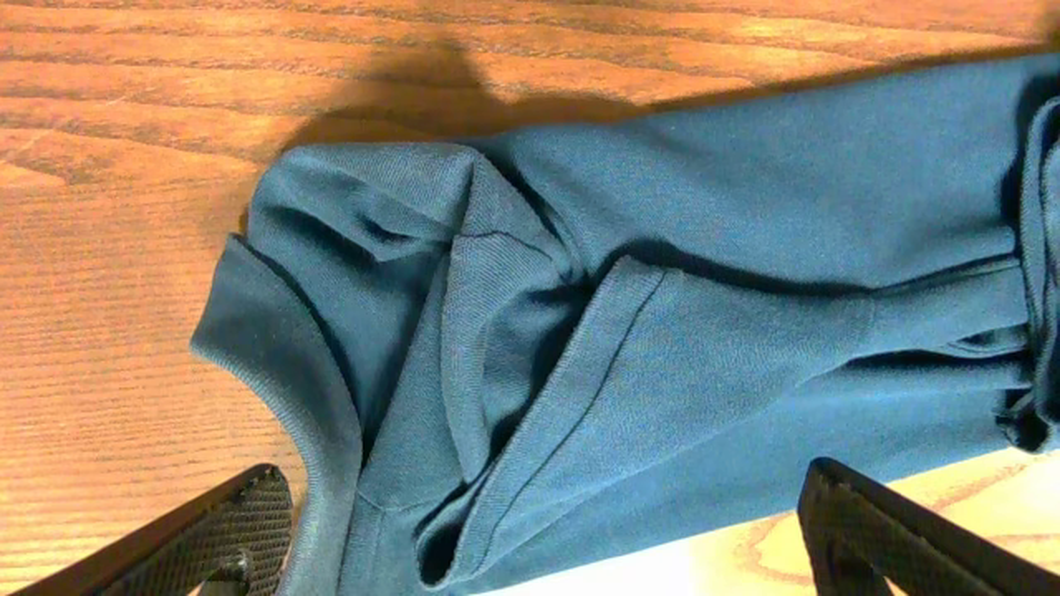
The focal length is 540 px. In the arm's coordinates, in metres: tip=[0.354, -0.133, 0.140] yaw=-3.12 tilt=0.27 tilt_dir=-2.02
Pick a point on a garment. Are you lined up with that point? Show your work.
Garment: at (560, 325)
Going straight down, the gripper lands at: (492, 314)
Offset right in the image ~ 0.030 m
Offset up in the image ~ -0.008 m
Image right, in the arm's axes = (cos(yaw), sin(yaw)) = (cos(-3.12), sin(-3.12)) = (-1.000, -0.022)
Image up, in the arm's axes = (-sin(yaw), cos(yaw)) = (0.022, -1.000)
Move = offset right * image right + offset up * image up = 0.030 * (-1.000, -0.022) + (-0.008) * (0.022, -1.000) = (-0.030, 0.007) m
Target = tip + move = (0.354, -0.133) + (-0.030, 0.007) = (0.324, -0.126) m
Distance to move = sqrt((-0.030)**2 + 0.007**2) = 0.031 m
Lined up (within 0.02 m)? 0.031 >= 0.02, so no
